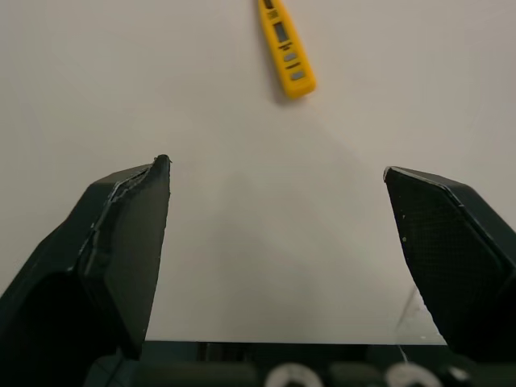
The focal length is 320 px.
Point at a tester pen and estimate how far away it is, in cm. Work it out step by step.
Location: (285, 49)
Edges: (270, 52), (300, 40)
Span in the image = sqrt((300 - 270)^2 + (52 - 40)^2) = 32 px
Real span: about 1.8 cm
Depth = focal length * real span / span in the image = 320 * 1.8 / 32 = 18.0 cm
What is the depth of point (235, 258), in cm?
14.4
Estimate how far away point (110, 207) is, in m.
0.062
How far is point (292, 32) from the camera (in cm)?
18.5
